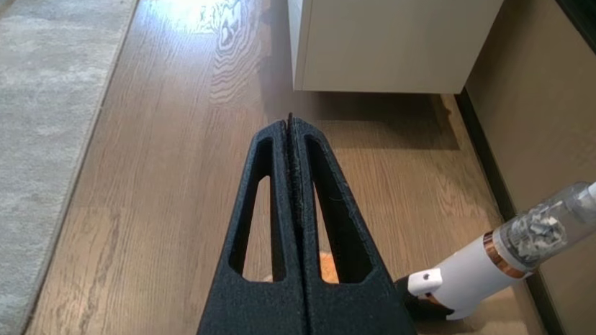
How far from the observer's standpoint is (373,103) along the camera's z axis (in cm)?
120.6

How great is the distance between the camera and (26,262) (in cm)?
83.5

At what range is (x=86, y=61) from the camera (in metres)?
1.210

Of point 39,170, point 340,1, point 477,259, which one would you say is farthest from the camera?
point 39,170

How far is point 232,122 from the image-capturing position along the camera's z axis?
1120 mm

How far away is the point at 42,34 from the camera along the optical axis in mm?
1262

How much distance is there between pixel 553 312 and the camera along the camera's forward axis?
2.759 feet

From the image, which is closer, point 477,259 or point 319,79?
point 477,259

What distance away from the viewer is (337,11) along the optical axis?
0.898 meters

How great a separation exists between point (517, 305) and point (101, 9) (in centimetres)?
133.1

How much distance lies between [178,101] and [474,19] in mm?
693

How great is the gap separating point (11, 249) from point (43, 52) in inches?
24.66

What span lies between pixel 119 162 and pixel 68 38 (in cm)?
51.1

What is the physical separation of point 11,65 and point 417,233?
1106 millimetres

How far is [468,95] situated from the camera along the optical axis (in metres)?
1.168

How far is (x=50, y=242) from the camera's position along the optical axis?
0.866 meters

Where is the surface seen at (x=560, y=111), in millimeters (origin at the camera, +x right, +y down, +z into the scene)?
(436, -96, 820)

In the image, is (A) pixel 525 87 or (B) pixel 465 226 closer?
(A) pixel 525 87

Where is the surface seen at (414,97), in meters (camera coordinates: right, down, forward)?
(0.296, -0.185, 1.235)

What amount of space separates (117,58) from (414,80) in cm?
78.4

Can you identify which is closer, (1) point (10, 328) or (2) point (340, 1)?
(1) point (10, 328)

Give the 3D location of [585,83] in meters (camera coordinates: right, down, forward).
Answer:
(0.441, -0.132, 0.757)

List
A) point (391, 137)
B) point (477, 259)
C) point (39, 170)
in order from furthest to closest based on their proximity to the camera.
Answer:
point (391, 137)
point (39, 170)
point (477, 259)
